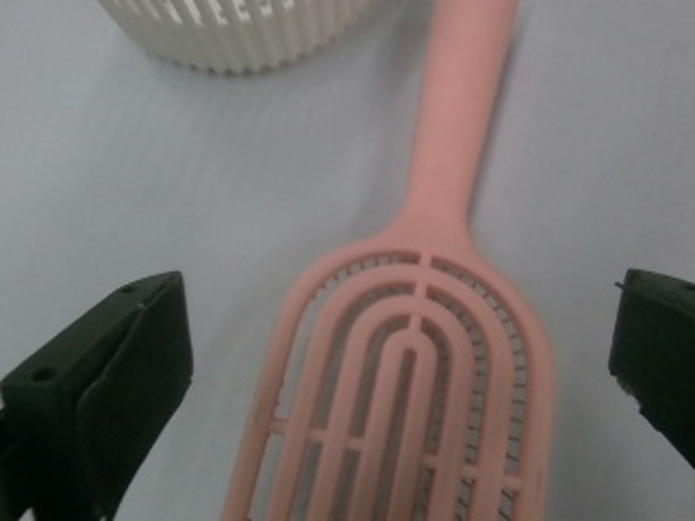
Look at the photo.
How much is the distance from the surface at (439, 146) to the surface at (455, 211)? Use a full sentence. -> Measured in 3D, the distance from the surface at (439, 146) to the surface at (455, 211) is 2.2 cm.
what depth is the surface at (1, 302) at
Use a full sentence. -> Along the camera's viewing axis, the surface at (1, 302) is 17.1 cm out.
What's the depth of the surface at (455, 211) in this frame? Use a full sentence. -> The z-distance from the camera to the surface at (455, 211) is 14.2 cm.
